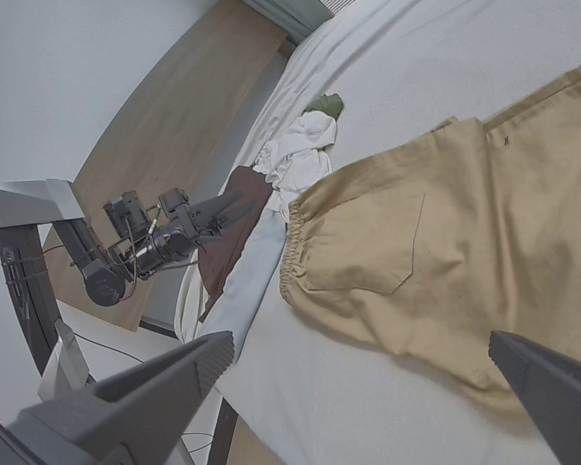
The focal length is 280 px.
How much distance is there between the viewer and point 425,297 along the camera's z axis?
21.7cm

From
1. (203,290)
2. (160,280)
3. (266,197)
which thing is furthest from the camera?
(160,280)

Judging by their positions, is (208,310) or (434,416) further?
(208,310)

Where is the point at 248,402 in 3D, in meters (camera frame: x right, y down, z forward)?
(-0.075, 0.265, 0.415)

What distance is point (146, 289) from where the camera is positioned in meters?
0.935

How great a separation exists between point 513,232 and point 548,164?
0.067 metres

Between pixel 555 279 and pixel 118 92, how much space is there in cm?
131.7

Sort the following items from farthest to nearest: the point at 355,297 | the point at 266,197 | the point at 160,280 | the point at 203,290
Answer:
the point at 160,280 > the point at 203,290 > the point at 266,197 > the point at 355,297

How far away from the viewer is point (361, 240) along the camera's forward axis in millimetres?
289

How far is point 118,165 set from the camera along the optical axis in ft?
3.029

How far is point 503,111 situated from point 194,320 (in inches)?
32.64

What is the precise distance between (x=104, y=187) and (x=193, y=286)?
1.545 feet

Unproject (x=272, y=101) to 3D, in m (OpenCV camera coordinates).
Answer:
(-0.092, -0.527, 1.073)

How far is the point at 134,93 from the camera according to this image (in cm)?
94.8

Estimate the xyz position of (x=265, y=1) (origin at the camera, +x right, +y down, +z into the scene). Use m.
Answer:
(-0.182, -1.095, 1.095)

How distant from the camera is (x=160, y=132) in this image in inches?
39.02

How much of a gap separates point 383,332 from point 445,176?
0.518 feet

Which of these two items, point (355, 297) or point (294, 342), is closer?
point (355, 297)

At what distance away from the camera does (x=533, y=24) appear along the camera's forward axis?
200mm

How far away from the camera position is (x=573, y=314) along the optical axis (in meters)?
0.108

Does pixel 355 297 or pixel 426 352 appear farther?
pixel 355 297

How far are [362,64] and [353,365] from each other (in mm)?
593

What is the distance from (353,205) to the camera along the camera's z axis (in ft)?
1.090
